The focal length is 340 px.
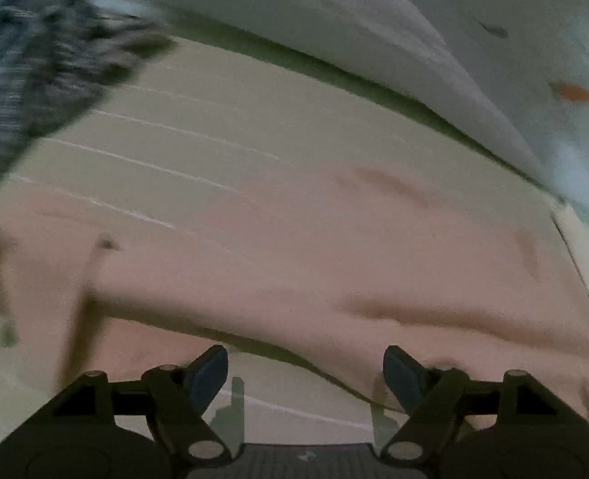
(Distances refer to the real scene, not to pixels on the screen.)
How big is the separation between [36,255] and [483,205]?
16.07 inches

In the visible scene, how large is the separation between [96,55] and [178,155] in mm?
163

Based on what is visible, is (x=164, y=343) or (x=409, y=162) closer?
(x=164, y=343)

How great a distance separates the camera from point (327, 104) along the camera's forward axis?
0.342 meters

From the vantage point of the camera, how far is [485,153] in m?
0.383

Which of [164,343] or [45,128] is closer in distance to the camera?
[164,343]

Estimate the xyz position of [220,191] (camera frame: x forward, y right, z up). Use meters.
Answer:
(0.248, -0.055, 0.037)

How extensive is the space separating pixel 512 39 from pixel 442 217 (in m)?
0.214

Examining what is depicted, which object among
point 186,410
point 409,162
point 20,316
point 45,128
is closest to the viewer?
point 186,410

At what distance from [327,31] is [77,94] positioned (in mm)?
258

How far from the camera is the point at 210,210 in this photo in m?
0.238

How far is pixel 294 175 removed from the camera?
10.78 inches

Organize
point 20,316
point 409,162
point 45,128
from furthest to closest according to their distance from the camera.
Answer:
point 409,162 → point 45,128 → point 20,316

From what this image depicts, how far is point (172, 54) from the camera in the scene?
0.338 meters

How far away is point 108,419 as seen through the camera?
6.3cm

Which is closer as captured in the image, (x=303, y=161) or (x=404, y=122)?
(x=303, y=161)

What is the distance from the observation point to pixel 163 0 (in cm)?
32.9

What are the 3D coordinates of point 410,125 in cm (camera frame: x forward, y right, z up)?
(36.3, 13.4, 13.5)

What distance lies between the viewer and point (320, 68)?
14.93 inches

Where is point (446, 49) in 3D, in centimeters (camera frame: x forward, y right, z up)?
(29.2, 15.8, 20.6)

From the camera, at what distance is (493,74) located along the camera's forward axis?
294 mm

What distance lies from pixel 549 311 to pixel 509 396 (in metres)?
0.280

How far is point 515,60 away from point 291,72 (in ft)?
0.839
